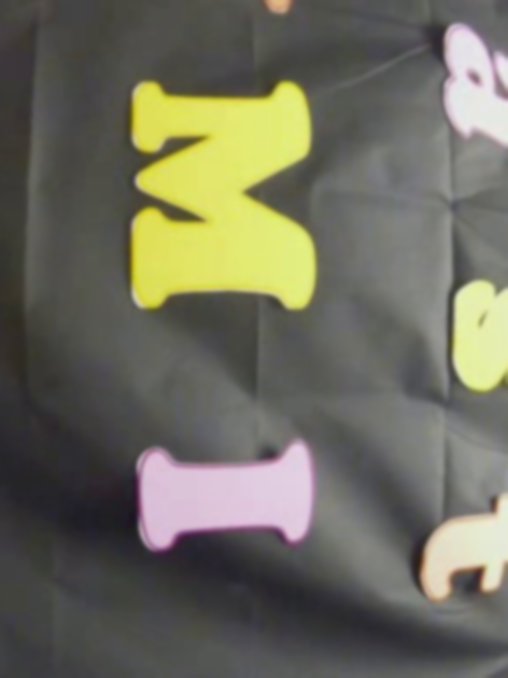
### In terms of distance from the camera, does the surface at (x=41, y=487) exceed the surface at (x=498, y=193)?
No

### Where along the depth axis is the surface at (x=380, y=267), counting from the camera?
Somewhere near 89.5 centimeters.

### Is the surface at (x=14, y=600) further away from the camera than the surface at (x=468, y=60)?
No

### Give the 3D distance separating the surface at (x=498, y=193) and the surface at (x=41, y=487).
105.4 centimeters or so.

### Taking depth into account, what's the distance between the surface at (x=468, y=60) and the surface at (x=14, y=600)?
Around 133.6 centimeters, point to point.

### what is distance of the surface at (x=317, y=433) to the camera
It's roughly 89.6 centimeters from the lens.

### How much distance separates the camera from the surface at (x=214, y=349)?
Close to 83.8 centimeters.

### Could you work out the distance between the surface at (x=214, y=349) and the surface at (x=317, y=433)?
I'd say 23.7 centimeters.

